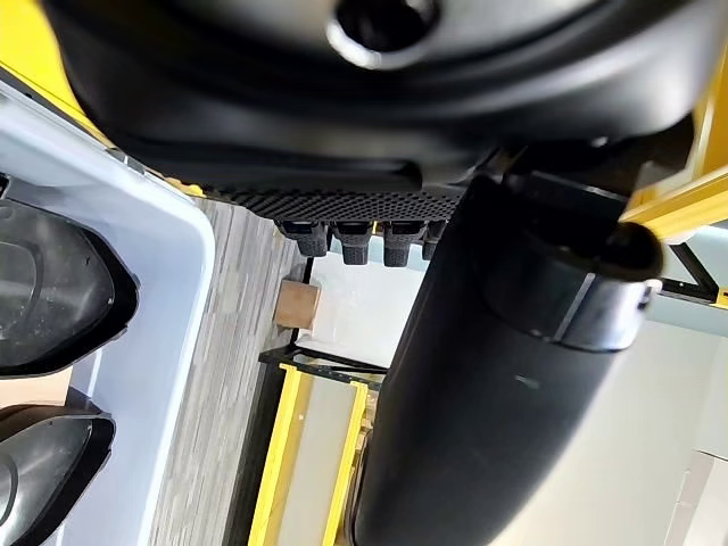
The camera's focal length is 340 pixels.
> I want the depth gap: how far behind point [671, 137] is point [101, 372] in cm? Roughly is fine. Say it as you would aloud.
Twenty-nine centimetres.
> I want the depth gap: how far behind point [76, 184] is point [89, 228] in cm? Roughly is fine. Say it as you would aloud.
Six centimetres.
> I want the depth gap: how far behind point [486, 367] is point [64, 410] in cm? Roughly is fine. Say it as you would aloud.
Twenty-three centimetres.
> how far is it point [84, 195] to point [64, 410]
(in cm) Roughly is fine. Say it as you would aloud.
Nineteen centimetres.
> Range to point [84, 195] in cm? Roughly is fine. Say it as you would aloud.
Twenty-three centimetres.
